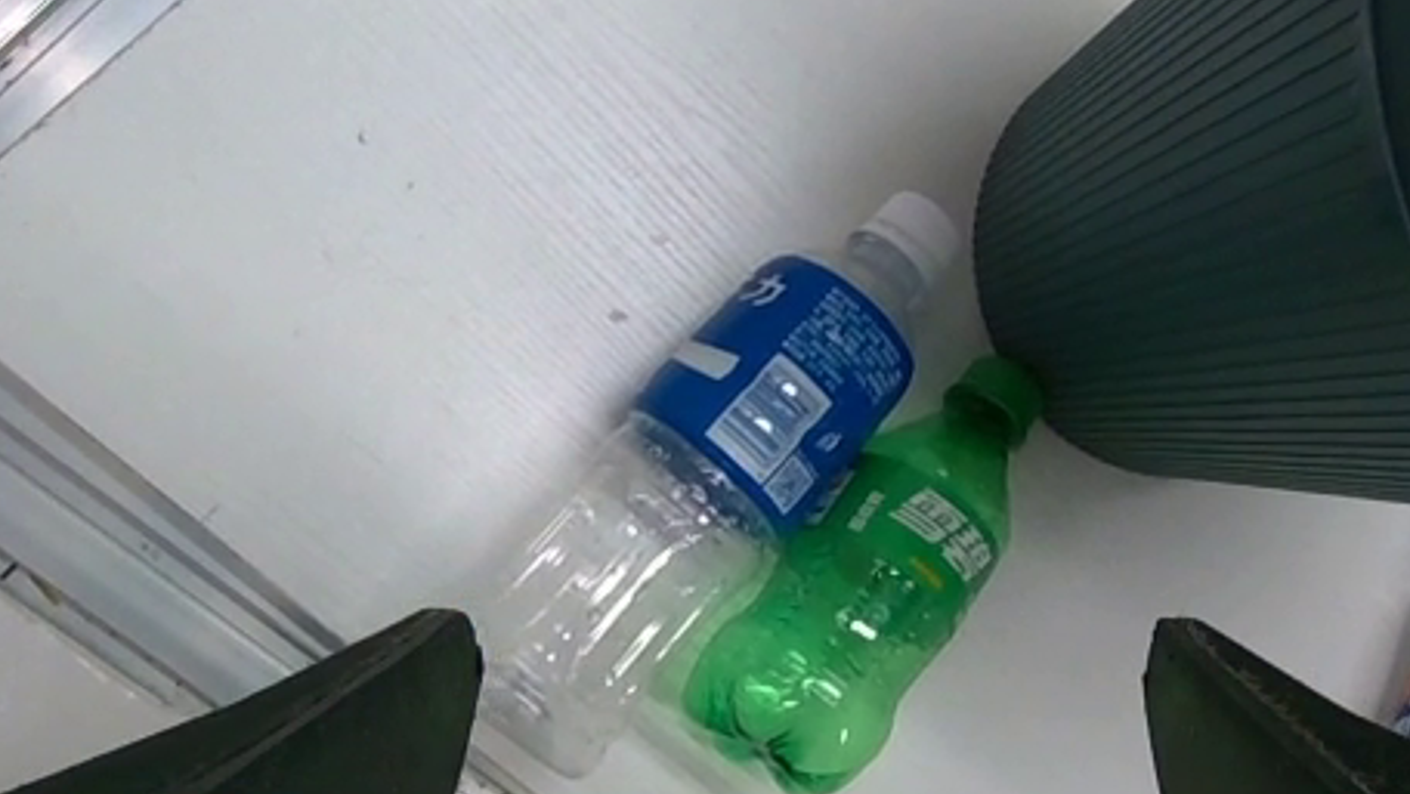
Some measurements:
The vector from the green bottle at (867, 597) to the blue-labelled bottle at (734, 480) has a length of 0.05 m.
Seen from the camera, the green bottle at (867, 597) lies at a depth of 0.37 m.
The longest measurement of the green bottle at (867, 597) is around 0.16 m.
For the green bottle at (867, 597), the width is 0.05 m.
